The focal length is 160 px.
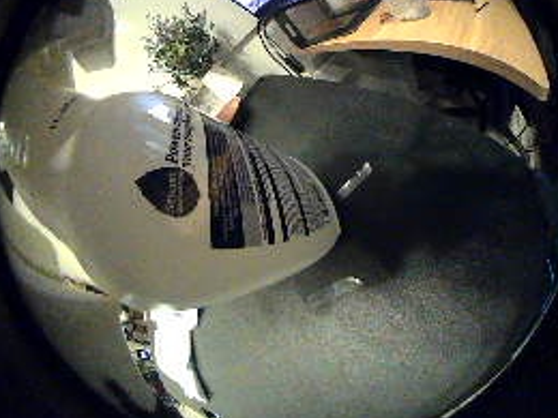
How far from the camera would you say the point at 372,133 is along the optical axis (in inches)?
5.22

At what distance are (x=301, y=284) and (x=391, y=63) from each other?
523 mm

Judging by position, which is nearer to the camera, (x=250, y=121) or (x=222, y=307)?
(x=222, y=307)

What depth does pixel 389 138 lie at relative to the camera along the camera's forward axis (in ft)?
0.390

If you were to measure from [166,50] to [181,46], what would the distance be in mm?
69

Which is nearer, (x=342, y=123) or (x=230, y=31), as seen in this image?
(x=342, y=123)

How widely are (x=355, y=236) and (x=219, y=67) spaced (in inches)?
23.43

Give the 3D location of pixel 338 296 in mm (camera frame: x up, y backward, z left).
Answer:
(-71, -118, -44)

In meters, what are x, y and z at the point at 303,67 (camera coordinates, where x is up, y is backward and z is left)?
(0.376, -0.324, -0.065)

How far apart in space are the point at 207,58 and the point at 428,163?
597 mm

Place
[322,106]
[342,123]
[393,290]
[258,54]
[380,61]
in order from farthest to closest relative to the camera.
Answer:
1. [258,54]
2. [380,61]
3. [322,106]
4. [342,123]
5. [393,290]

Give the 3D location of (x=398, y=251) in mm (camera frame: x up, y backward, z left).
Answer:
(-35, -98, -82)

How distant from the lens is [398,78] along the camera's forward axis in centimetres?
27.4

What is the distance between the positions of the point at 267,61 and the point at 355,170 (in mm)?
678

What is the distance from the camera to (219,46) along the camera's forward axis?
389mm

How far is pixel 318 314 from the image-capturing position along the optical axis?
12.4 cm

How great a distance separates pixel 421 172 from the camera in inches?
3.73

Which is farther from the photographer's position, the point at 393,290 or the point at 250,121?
the point at 250,121

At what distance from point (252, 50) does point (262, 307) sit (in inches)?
30.63

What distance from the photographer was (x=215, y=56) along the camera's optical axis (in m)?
0.416

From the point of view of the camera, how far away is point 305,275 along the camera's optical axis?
0.143 meters

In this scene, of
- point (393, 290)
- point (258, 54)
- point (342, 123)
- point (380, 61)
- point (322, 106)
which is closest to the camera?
point (393, 290)

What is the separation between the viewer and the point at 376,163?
0.407ft
